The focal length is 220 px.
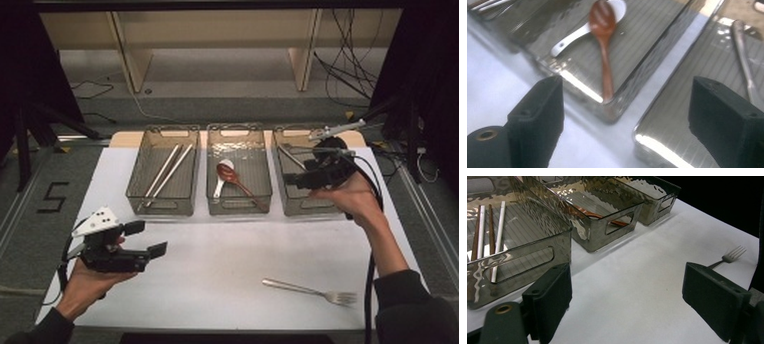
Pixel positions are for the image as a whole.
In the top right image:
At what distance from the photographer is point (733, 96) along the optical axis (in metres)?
0.082

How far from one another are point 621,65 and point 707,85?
0.226 meters

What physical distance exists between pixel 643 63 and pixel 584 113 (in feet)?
0.346

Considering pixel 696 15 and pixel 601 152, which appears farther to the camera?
pixel 696 15

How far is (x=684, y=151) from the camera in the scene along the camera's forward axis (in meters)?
0.256

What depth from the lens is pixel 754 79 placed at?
0.294 m

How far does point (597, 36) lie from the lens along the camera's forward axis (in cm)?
31.0

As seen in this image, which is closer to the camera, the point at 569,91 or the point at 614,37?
the point at 569,91

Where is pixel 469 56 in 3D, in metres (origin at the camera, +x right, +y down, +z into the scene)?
(-0.233, -0.043, 0.335)

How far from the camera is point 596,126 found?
0.907 feet

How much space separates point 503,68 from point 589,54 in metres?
0.132

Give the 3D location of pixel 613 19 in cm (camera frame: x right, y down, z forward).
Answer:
(-0.3, -9.4, 31.7)

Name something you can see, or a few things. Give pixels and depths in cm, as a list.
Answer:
- metal utensil [742, 59]: 30.7 cm
- white spoon [582, 34]: 32.3 cm
- brown wooden spoon [604, 39]: 30.7 cm

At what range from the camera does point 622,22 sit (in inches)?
13.70

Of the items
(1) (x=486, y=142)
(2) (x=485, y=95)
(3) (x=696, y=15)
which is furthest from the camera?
(3) (x=696, y=15)

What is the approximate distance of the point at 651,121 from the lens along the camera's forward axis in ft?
0.895

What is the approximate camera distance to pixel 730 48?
0.317 meters

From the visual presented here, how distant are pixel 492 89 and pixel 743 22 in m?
0.382
